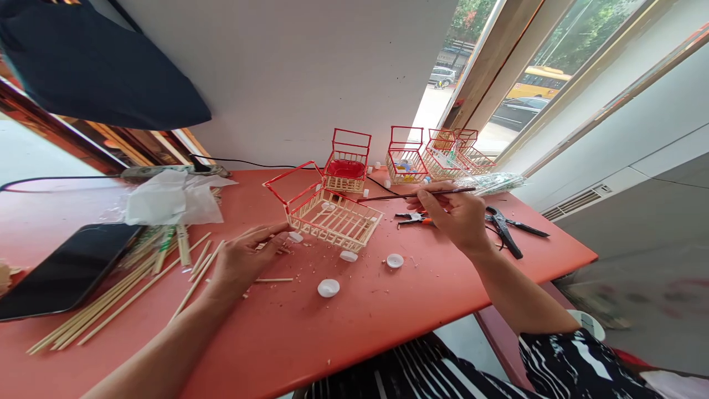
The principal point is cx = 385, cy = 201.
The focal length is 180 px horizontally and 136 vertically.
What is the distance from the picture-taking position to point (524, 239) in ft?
1.498

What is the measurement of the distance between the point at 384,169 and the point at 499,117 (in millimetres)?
8839

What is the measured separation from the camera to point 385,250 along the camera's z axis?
1.194ft

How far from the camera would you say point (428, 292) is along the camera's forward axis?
308 mm

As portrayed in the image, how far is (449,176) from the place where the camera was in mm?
553

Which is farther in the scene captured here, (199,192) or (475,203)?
(199,192)

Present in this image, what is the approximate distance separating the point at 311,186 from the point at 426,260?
0.287 m

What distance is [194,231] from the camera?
33.4 centimetres

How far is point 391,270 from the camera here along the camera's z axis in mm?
333

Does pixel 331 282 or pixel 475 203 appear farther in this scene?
pixel 331 282

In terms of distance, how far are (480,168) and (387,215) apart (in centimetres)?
43.5

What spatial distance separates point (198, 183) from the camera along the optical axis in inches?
14.61

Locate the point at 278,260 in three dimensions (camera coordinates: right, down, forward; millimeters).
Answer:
(-193, 141, 319)

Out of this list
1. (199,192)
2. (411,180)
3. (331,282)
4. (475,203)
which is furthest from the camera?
(411,180)

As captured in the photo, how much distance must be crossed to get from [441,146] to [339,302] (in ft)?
2.416

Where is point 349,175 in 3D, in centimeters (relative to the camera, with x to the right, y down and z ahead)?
(-9.7, -9.4, 47.5)

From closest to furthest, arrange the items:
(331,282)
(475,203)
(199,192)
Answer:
(475,203)
(331,282)
(199,192)

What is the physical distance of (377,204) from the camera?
1.572ft

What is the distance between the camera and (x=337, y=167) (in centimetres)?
47.6

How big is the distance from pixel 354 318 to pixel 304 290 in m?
0.097

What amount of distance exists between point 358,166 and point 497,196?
473 millimetres

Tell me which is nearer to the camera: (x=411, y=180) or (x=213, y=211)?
(x=213, y=211)

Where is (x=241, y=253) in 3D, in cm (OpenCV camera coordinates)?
(-20.0, 9.6, 24.7)
